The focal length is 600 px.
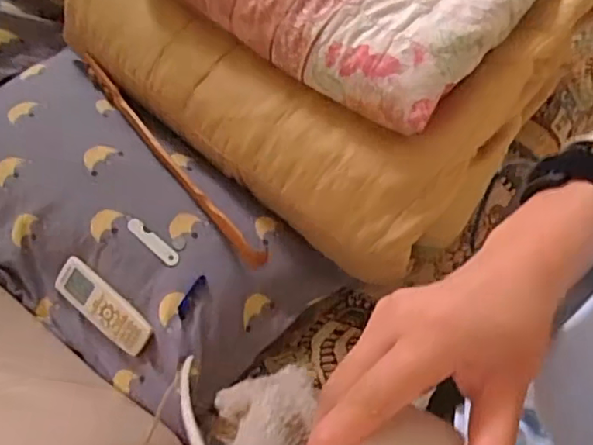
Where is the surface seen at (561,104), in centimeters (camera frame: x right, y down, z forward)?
(48.3, -21.6, 108.9)

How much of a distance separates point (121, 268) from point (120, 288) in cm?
2.7

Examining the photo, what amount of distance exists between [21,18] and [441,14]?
748 mm

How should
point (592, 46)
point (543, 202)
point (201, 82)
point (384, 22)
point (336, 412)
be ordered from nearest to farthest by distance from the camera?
point (336, 412) < point (543, 202) < point (384, 22) < point (201, 82) < point (592, 46)

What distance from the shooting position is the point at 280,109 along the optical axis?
824 mm

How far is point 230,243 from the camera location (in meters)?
0.83

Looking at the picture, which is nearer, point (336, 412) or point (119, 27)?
point (336, 412)

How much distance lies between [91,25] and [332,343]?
2.008ft

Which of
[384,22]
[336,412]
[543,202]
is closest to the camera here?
[336,412]

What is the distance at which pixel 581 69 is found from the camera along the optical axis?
1.13 m

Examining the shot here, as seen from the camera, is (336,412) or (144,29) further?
(144,29)

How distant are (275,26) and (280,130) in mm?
137

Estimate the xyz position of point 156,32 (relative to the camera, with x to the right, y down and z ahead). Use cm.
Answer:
(-20.8, -28.3, 88.7)

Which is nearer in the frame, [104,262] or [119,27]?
[104,262]

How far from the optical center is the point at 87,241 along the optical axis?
0.82m

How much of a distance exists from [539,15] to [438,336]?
77.3 centimetres

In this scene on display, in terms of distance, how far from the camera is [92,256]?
813 millimetres

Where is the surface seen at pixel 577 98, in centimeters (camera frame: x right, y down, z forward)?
(51.8, -23.0, 110.2)

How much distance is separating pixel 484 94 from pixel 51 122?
0.63m

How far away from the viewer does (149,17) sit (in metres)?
0.89

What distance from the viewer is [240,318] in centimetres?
83.4

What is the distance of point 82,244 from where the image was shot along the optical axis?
0.82m

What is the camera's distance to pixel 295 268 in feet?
2.81
